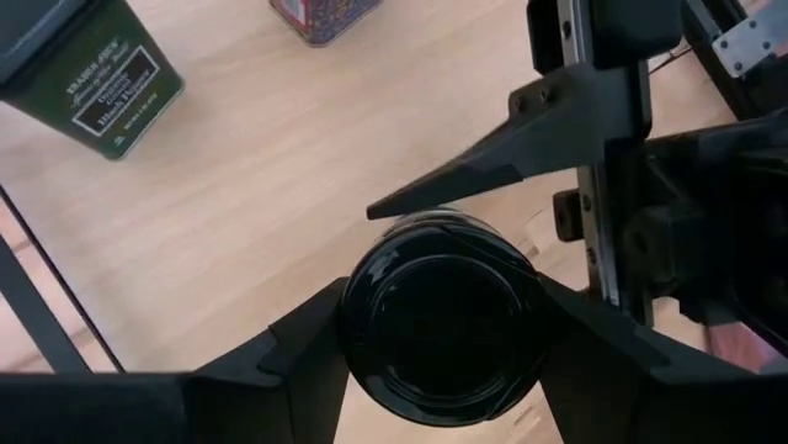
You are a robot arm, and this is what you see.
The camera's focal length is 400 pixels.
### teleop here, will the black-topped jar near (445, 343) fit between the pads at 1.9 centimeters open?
nope

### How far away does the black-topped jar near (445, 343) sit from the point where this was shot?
about 3.2 inches

